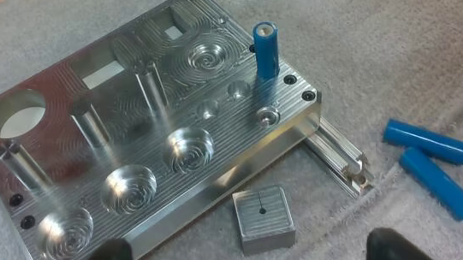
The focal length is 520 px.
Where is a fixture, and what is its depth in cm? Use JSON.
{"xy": [140, 145], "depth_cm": 39.8}
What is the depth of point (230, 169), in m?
0.39
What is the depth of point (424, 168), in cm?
40.7
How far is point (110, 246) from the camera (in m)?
0.10
